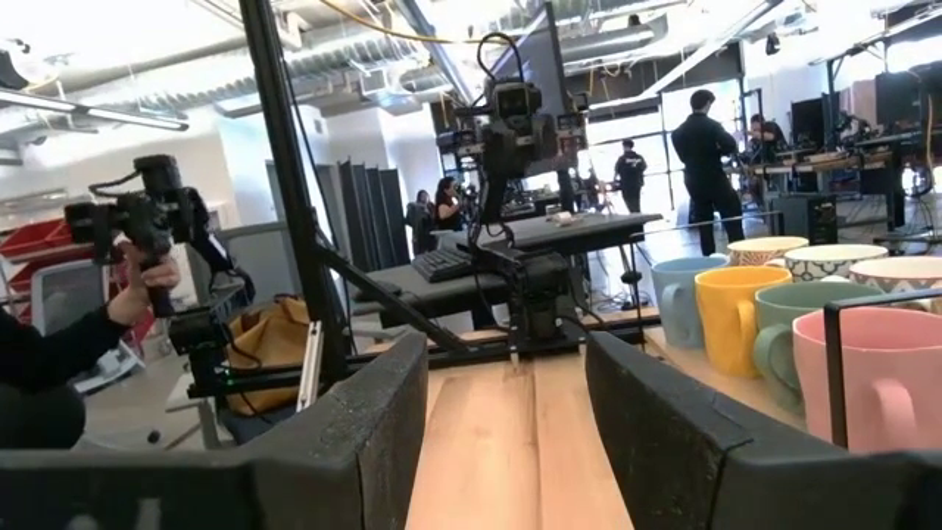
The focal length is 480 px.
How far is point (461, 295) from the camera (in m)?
1.094
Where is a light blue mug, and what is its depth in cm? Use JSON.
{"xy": [671, 273], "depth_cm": 55.6}
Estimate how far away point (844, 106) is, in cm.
400.6
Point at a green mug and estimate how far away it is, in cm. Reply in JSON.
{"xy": [792, 293], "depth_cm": 43.5}
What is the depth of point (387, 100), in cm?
509.2
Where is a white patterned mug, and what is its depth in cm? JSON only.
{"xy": [819, 262], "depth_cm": 46.8}
